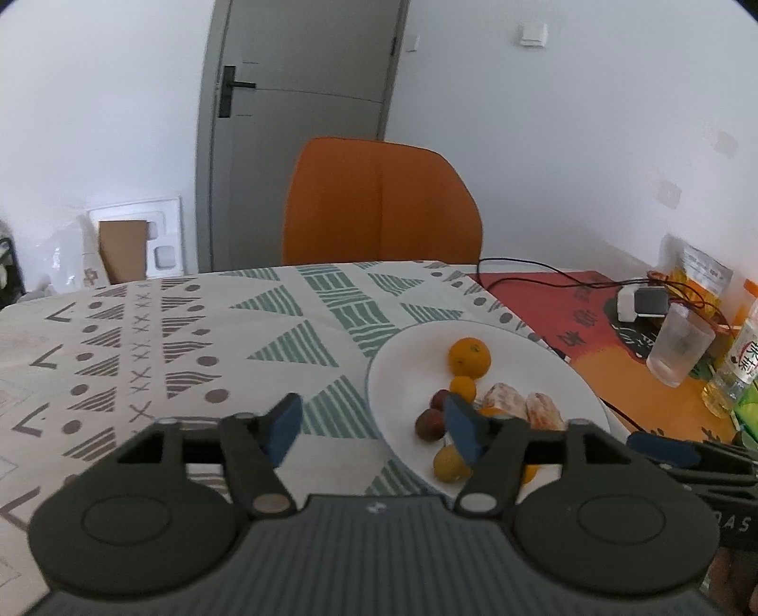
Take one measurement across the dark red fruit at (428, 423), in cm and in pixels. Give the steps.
Physical size ≈ 2.4 cm
Edge pixels: (427, 408), (431, 441)
Size in pixels = √((431 - 427)² + (441 - 408)²) = 33 px
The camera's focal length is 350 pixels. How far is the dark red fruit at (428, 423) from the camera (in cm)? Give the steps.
Distance = focal length · physical size / size in pixels = 350 · 2.4 / 33 = 25.5 cm
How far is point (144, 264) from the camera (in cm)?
131.0
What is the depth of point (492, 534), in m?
0.050
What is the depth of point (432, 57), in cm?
115.6
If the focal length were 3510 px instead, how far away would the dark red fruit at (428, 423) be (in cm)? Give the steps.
Distance = focal length · physical size / size in pixels = 3510 · 2.4 / 33 = 255.3 cm
